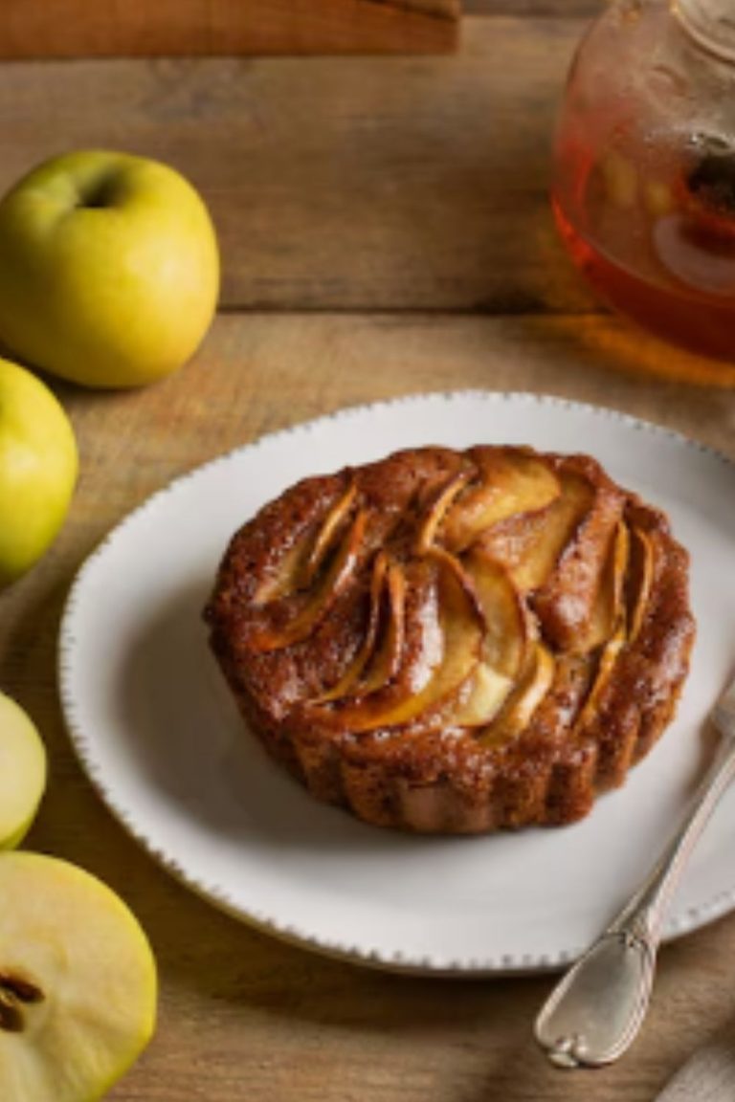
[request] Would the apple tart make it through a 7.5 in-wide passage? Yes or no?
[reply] yes
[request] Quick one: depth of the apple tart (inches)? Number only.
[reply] 31.3
